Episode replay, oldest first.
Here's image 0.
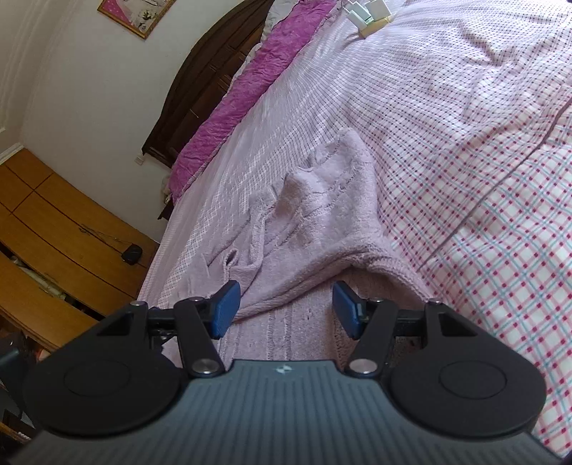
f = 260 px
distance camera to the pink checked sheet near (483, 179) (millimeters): 124
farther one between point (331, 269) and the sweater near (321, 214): sweater near (321, 214)
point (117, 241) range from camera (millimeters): 2380
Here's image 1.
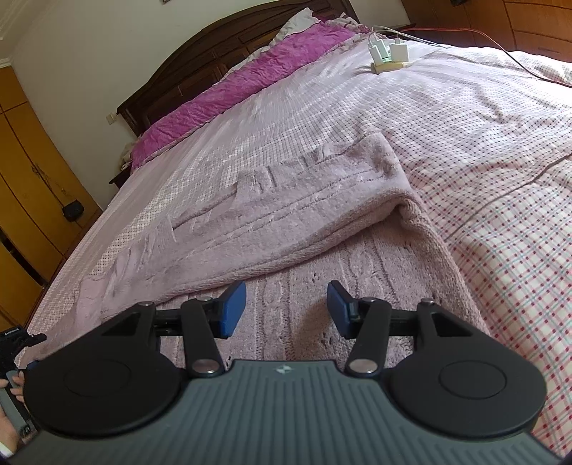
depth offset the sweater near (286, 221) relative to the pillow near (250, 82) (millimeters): -1144
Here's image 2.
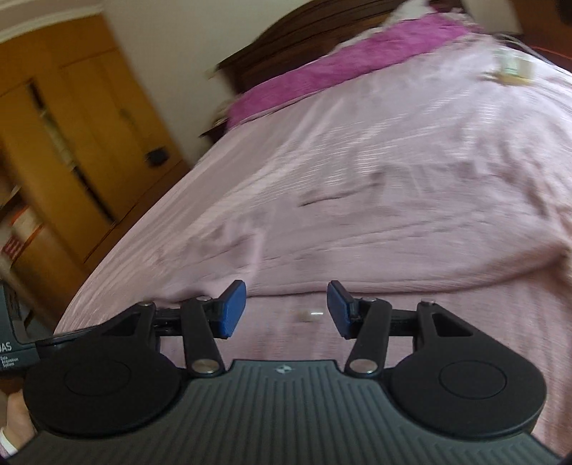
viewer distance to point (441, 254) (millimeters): 209
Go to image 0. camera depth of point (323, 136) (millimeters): 379
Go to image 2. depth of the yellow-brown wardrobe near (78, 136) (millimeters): 1639
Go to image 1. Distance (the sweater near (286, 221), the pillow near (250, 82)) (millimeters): 1427
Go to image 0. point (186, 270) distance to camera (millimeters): 576
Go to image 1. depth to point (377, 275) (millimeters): 172
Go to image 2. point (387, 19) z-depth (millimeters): 1422
